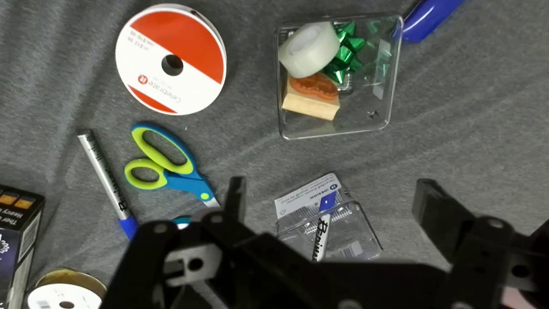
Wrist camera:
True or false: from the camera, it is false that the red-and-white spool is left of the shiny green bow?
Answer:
false
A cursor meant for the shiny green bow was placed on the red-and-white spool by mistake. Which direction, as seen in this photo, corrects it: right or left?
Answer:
right
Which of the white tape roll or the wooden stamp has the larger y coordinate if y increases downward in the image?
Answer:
the wooden stamp
